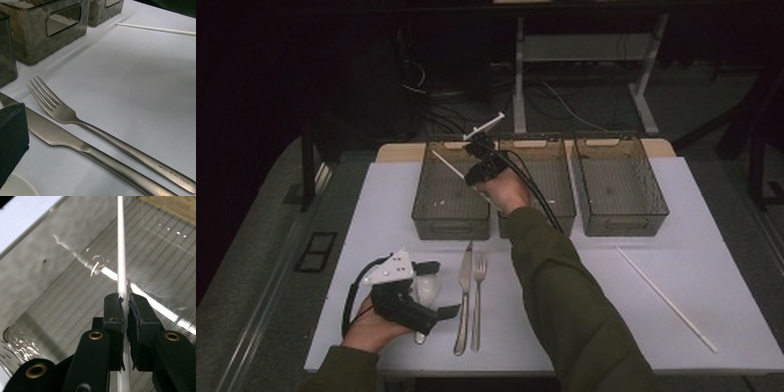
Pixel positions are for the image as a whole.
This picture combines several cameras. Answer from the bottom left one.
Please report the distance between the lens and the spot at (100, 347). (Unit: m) ~0.062 meters
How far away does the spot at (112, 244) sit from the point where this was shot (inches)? ~8.6 inches
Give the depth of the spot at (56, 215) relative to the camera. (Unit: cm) ~16.6 centimeters
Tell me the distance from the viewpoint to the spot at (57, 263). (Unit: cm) ~20.5 centimeters
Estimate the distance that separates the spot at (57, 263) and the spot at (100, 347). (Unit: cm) ~15.9 centimeters
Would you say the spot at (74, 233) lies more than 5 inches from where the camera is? yes
